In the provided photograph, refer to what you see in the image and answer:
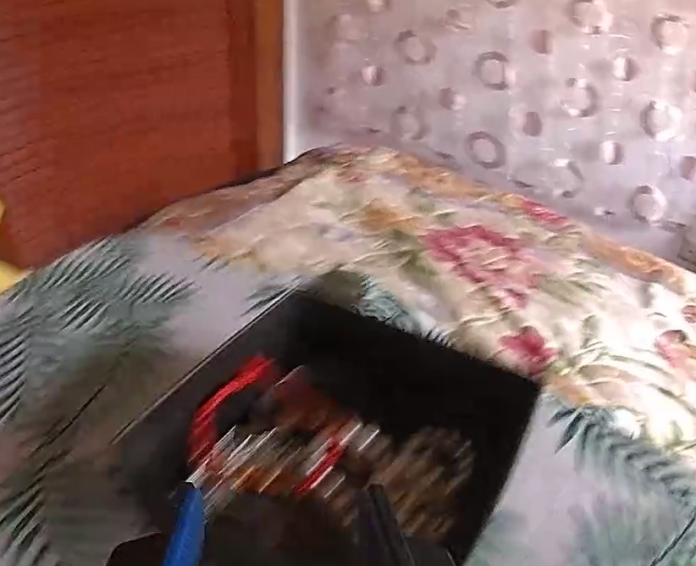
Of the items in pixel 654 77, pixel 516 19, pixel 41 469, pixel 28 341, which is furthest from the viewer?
pixel 516 19

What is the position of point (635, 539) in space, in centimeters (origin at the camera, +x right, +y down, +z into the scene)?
(14.5, 11.5, 20.4)

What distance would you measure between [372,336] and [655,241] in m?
1.945

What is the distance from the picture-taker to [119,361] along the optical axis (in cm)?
29.1

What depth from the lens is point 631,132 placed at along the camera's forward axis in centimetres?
166.2

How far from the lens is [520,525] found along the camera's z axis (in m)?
0.211

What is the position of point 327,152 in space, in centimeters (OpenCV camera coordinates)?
(-5.1, -36.4, 141.7)

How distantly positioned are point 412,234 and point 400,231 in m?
0.028

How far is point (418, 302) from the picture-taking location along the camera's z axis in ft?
2.869

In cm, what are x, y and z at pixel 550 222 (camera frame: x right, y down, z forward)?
(51.5, -16.6, 125.3)

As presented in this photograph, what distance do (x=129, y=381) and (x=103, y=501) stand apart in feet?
0.277

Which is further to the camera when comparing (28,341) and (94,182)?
(94,182)

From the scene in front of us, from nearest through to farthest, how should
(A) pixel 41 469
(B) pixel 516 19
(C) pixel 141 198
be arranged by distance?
(A) pixel 41 469, (C) pixel 141 198, (B) pixel 516 19

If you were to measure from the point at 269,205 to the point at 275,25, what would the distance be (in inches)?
54.12

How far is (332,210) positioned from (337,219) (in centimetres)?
4.0

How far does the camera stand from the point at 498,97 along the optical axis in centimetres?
187.2

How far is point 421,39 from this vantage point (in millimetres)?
1915

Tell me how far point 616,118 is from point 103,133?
1.666 metres

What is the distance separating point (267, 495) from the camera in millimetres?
192

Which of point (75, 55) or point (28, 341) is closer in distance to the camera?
point (28, 341)

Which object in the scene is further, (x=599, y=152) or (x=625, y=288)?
(x=599, y=152)

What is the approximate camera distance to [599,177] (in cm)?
180.2

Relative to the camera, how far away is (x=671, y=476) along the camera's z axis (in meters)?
0.238
